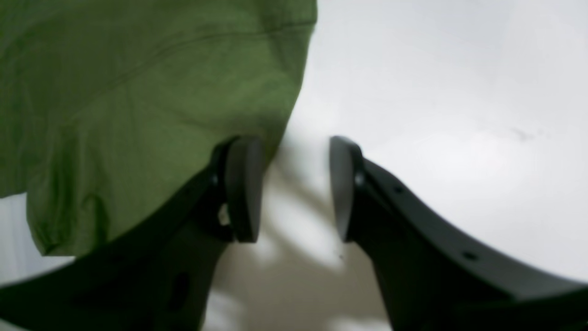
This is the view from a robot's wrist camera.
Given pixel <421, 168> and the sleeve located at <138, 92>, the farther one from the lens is the sleeve located at <138, 92>.
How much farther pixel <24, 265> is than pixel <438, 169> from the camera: 4.2 in.
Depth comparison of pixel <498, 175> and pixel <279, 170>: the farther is pixel <279, 170>.
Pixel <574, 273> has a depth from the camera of 3.9 in.
